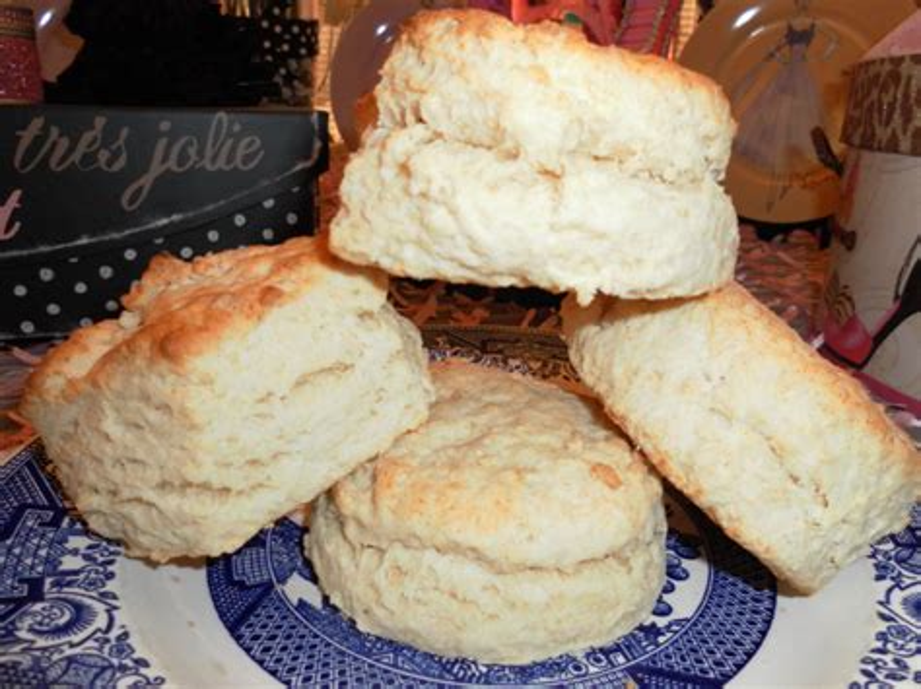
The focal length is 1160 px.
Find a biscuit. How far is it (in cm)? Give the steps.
Position in the image: (228, 396)
Edges: (57, 466), (407, 323)
Apparent size = √((407 - 57)² + (466 - 323)²) = 378 px
True size ≈ 6.2 cm
Depth = focal length · true size / apparent size = 1160 · 6.2 / 378 = 19.0 cm
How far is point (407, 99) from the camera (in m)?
0.185
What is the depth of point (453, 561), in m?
0.191
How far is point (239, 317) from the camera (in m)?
0.184
